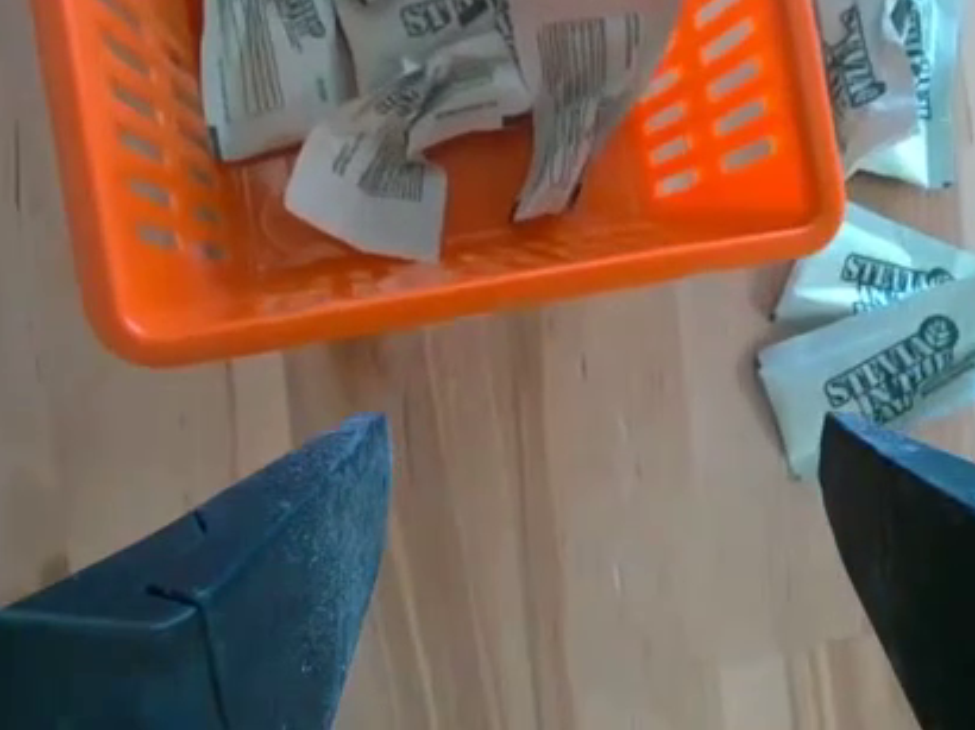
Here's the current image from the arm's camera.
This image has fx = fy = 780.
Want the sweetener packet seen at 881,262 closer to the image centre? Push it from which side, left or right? Right
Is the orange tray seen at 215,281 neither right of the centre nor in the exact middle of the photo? Yes
